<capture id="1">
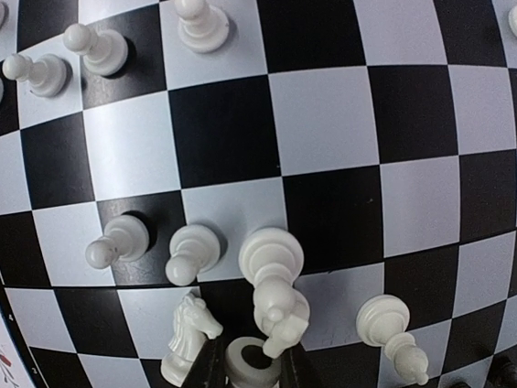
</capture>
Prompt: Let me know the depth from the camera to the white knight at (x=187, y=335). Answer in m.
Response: Roughly 0.094 m.

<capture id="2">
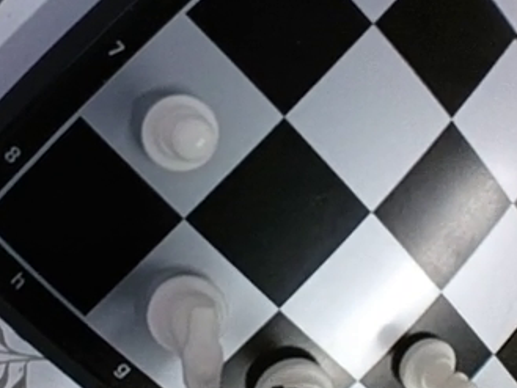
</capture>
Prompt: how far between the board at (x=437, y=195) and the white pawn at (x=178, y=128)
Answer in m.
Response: Roughly 0.067 m.

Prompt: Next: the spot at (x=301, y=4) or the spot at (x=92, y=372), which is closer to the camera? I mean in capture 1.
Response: The spot at (x=301, y=4).

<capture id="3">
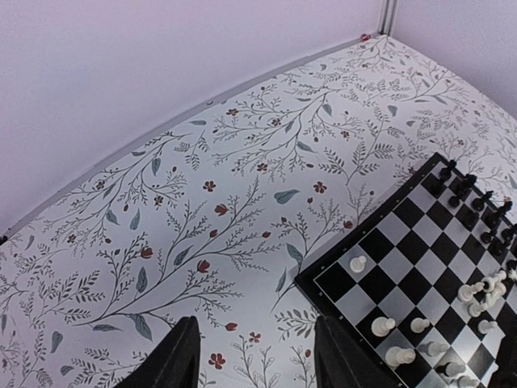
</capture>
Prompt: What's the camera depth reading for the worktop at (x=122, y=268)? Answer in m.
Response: Roughly 0.298 m.

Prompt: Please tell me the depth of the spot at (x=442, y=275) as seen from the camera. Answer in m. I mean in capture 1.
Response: Roughly 0.099 m.

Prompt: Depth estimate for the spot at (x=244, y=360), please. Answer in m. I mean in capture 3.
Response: Roughly 0.237 m.

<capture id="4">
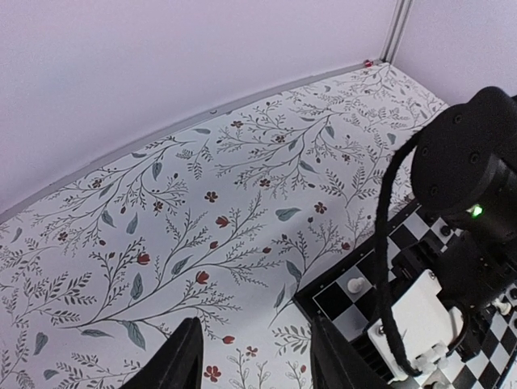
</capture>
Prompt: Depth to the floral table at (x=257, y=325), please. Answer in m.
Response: Roughly 0.262 m.

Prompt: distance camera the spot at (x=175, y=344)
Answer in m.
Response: Roughly 0.072 m.

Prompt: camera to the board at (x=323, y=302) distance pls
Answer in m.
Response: Roughly 0.263 m.

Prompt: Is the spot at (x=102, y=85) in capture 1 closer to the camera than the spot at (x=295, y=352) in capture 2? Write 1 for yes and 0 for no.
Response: 1

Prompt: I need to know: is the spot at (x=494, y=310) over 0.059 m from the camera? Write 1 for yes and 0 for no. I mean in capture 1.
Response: 1

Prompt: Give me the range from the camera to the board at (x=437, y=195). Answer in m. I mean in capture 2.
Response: Roughly 0.131 m.

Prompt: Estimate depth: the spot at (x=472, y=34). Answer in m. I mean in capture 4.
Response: Roughly 0.439 m.

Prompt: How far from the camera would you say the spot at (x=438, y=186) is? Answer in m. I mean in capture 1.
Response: Roughly 0.094 m.

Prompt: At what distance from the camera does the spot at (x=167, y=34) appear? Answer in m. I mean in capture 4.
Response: Roughly 0.337 m.

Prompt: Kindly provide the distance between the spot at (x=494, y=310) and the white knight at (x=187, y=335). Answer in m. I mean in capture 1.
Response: Roughly 0.125 m.

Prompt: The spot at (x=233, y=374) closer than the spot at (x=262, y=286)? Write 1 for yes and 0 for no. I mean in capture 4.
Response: 1

